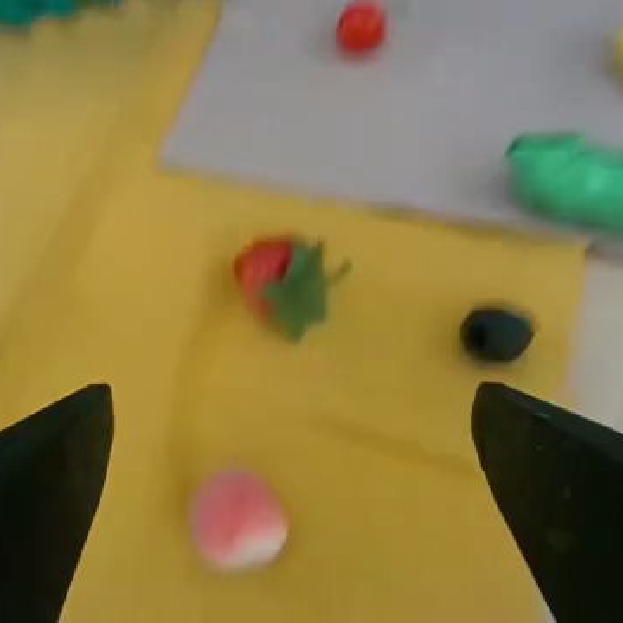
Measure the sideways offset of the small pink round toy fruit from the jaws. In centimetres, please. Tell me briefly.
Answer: Maybe 0.8 cm left.
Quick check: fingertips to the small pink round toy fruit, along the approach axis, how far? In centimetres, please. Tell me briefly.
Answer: Approx. 4.4 cm.
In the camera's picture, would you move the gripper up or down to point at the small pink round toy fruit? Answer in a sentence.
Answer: It's down.
